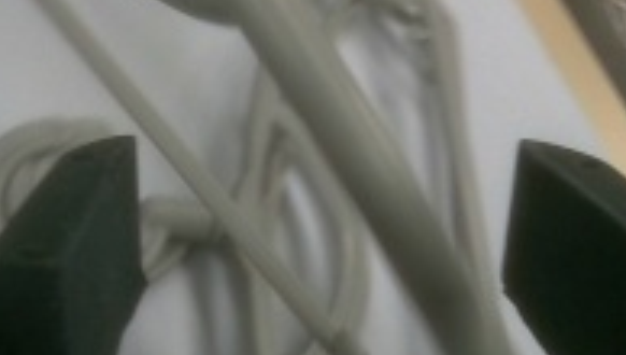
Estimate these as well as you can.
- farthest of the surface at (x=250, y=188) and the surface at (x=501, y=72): the surface at (x=501, y=72)
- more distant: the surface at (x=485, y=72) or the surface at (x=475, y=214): the surface at (x=485, y=72)
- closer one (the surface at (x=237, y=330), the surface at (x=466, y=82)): the surface at (x=237, y=330)
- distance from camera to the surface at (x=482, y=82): 39 cm
